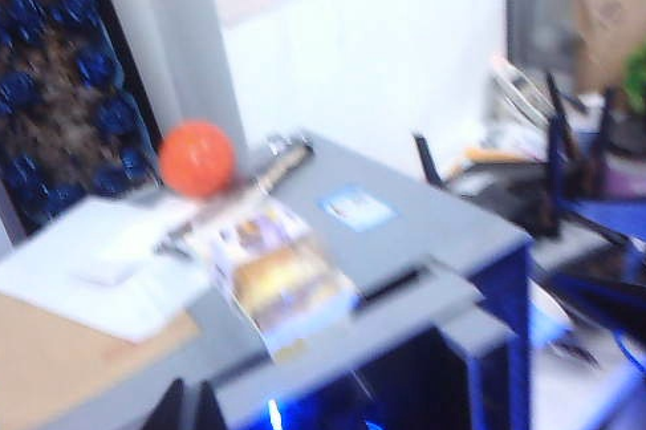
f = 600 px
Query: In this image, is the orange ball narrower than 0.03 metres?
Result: No
